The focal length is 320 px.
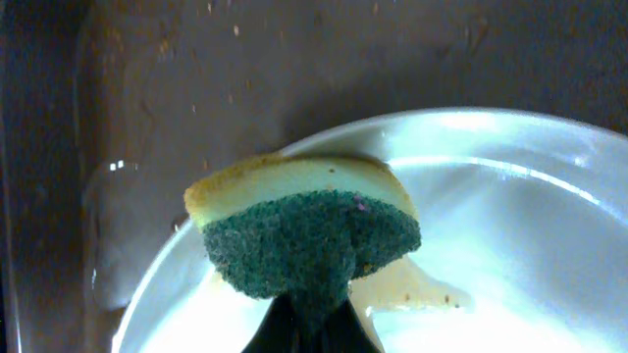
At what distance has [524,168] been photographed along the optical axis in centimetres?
8.8

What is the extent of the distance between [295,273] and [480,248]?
56 mm

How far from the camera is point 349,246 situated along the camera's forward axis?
0.08 metres

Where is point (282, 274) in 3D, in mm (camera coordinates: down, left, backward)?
(23, 8, -75)

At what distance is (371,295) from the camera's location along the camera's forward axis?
0.10m

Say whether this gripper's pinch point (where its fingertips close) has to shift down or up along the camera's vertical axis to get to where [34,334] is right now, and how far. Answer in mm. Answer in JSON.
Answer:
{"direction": "down", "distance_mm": 22}

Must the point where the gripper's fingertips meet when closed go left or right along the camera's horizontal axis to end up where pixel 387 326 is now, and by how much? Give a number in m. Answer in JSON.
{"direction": "right", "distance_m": 0.023}

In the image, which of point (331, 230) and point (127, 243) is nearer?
point (331, 230)

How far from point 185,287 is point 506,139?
10.5 cm

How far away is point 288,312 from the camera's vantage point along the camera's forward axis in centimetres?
7.0

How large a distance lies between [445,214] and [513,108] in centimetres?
3.6

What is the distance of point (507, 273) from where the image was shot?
9.2cm

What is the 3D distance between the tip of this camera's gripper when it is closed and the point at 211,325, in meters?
0.04

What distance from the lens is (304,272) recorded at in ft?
0.24

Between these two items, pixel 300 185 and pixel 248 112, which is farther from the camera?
pixel 248 112

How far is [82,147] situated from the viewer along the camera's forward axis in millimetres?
104

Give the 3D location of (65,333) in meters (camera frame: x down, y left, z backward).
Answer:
(0.056, 0.089, -0.112)

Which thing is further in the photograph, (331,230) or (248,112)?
(248,112)

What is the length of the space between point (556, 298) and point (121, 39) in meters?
0.15

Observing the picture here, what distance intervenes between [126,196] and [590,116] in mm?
144

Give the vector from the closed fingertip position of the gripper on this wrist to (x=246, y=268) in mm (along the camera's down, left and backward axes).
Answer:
(-12, 15, 19)

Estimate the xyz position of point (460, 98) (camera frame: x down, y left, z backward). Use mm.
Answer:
(-23, -42, -93)

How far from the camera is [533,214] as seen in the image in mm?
90

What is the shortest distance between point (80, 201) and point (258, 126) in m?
0.07

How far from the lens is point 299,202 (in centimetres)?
7.3
